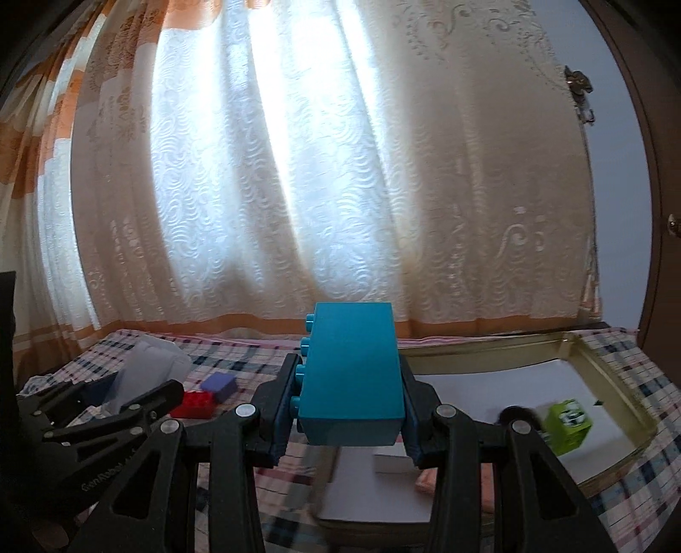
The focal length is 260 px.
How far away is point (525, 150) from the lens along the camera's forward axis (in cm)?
24.7

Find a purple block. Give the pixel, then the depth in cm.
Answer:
(219, 386), 28.8 cm

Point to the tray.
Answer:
(613, 374)

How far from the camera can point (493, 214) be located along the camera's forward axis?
296 mm

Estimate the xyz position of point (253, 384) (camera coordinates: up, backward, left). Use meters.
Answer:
(-0.123, -0.321, 0.120)

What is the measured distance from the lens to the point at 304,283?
398mm

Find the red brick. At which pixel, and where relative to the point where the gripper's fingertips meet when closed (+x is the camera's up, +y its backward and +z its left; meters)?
[197,403], offset (-0.094, -0.126, 0.174)

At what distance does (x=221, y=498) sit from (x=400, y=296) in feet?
1.150

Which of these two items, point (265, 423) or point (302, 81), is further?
point (302, 81)

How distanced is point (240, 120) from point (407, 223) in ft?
0.939

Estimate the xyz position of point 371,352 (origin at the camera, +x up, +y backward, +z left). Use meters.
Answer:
(-0.024, -0.105, -0.012)

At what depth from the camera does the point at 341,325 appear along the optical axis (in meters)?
0.118

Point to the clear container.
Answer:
[145, 370]

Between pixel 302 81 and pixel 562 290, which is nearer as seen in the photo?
pixel 302 81

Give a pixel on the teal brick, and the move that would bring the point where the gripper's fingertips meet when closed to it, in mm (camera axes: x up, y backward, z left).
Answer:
[353,374], offset (5, 33, -3)

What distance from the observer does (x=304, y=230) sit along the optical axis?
1.204ft

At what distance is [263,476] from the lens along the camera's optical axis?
0.598 feet

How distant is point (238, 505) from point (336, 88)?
1.301 ft

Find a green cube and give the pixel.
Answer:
[568,423]

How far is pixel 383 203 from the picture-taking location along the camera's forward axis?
321 millimetres

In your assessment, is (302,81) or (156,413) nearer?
(156,413)

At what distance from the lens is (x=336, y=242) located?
13.85 inches

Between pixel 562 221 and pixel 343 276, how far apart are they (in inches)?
13.56
